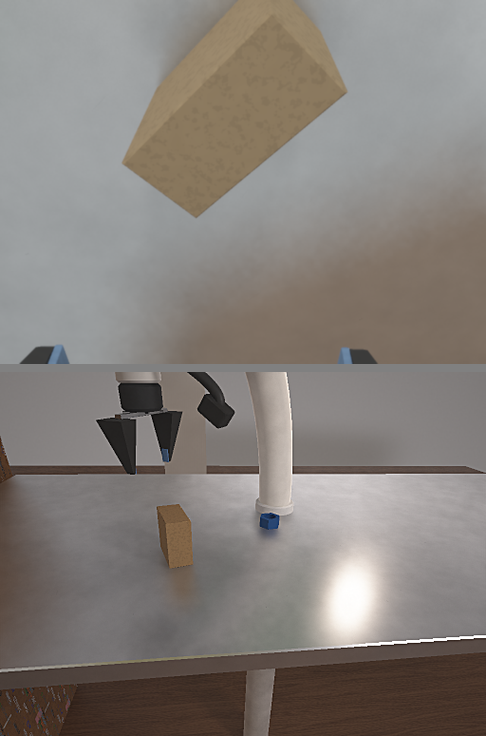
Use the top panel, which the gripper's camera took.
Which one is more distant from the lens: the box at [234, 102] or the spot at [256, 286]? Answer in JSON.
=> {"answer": "spot at [256, 286]"}
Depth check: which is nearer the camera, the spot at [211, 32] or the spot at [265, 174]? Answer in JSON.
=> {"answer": "spot at [211, 32]"}
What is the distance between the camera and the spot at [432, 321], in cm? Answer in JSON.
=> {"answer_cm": 33.8}
